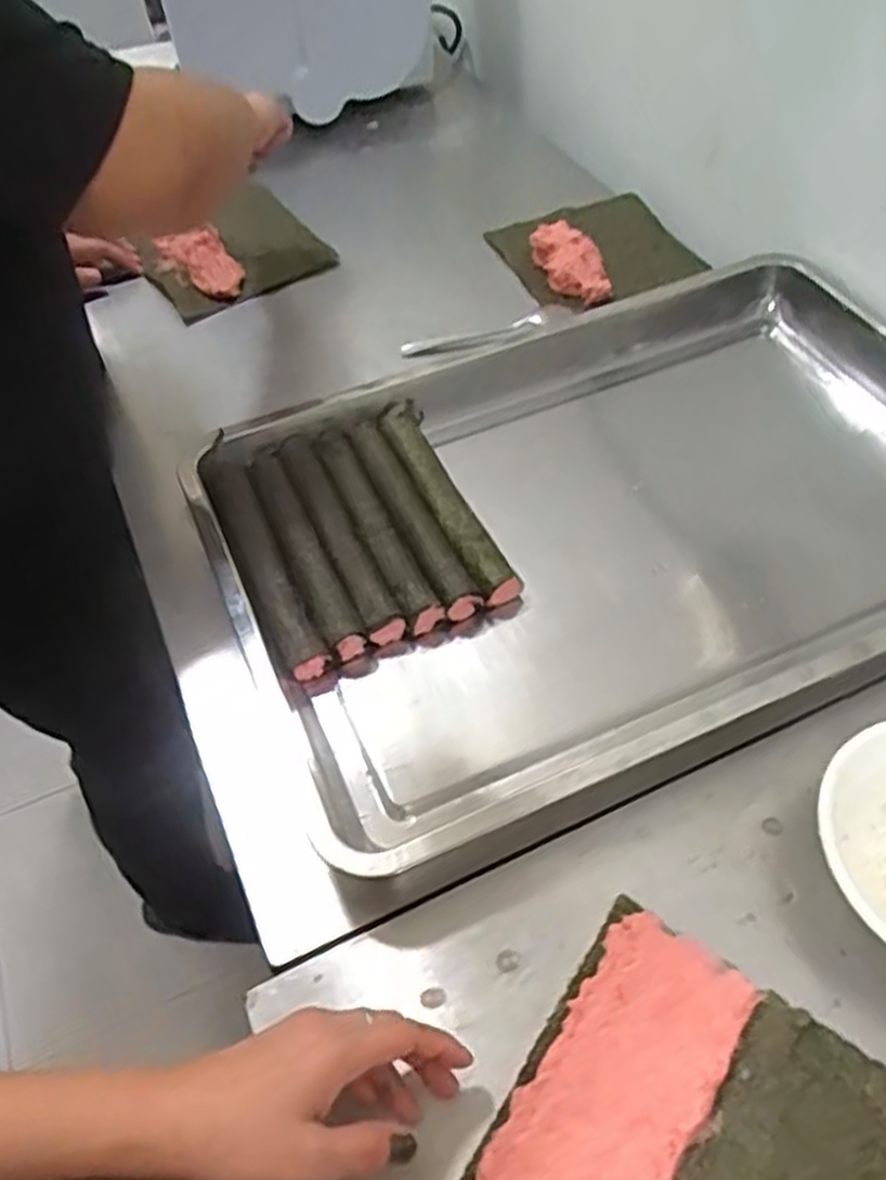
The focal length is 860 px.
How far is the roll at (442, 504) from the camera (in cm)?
66.3
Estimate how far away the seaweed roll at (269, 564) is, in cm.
62.9
